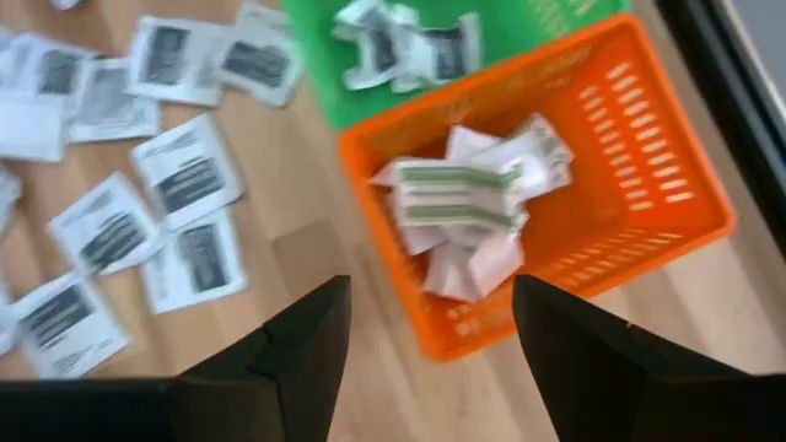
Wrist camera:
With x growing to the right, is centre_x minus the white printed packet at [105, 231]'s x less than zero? no
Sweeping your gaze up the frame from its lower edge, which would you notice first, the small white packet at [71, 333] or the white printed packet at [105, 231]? the small white packet
